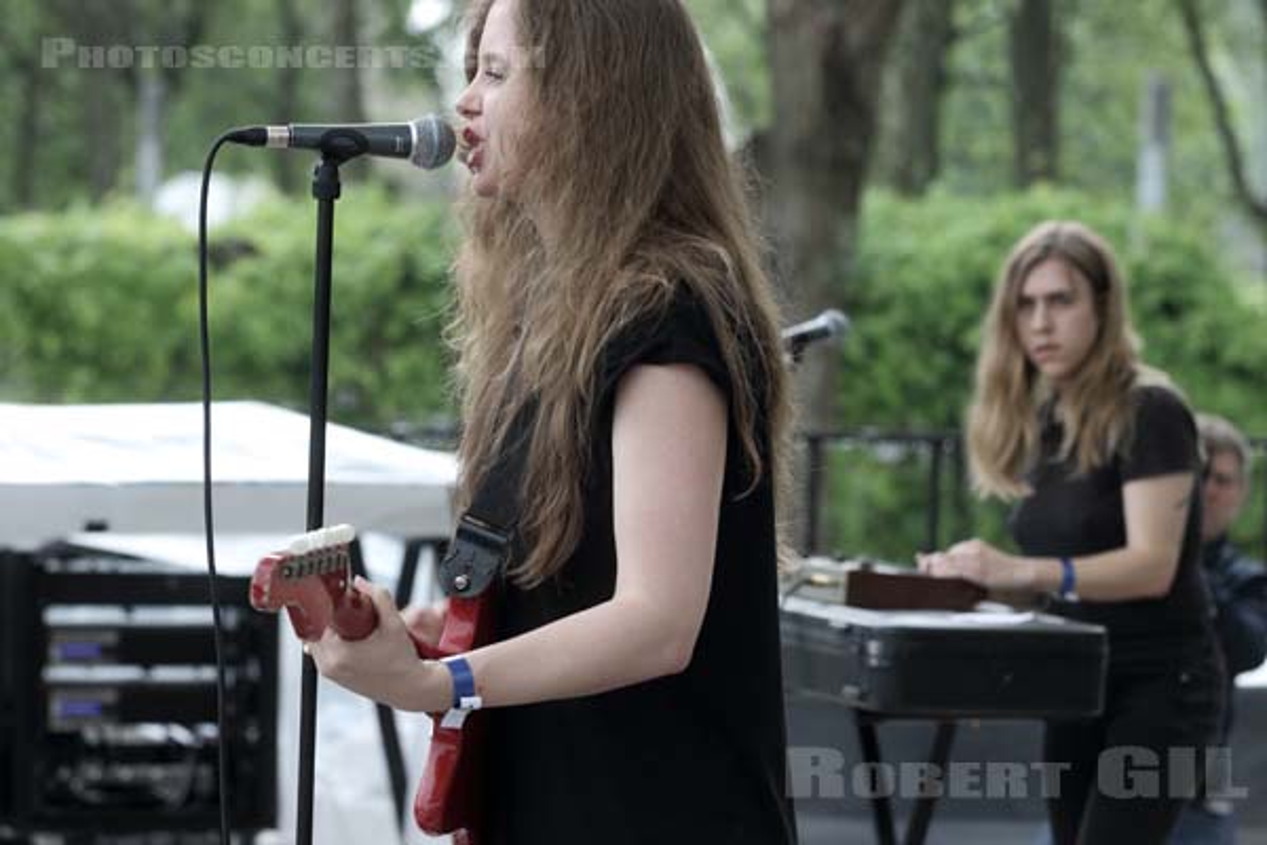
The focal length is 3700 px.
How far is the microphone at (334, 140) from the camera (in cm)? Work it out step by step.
Edges: (221, 139), (455, 139)
Actual size parallel to the image plane ≈ 28.6 cm
Size in the image = 455 - 221 = 234 px
Depth = focal length * actual size / size in the image = 3700 * 28.6 / 234 = 452.2 cm
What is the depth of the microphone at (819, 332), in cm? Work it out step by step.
Edges: (784, 349), (844, 312)
Actual size parallel to the image plane ≈ 12.9 cm
Size in the image = sqrt((844 - 784)^2 + (349 - 312)^2) = 70 px
Depth = focal length * actual size / size in the image = 3700 * 12.9 / 70 = 681.9 cm
